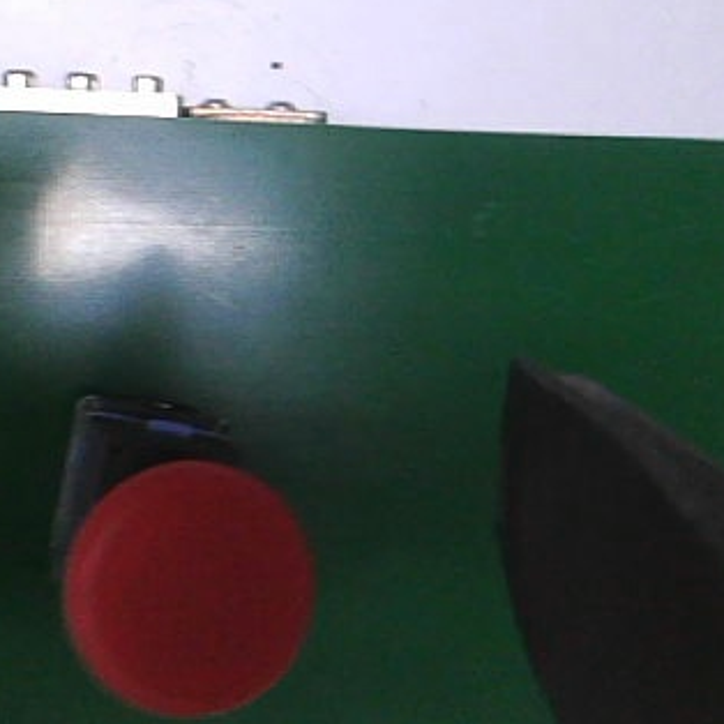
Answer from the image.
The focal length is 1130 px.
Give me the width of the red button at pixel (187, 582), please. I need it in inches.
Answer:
About 1.5in, judging by the image.
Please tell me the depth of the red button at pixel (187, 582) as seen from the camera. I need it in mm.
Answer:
173mm from the camera.
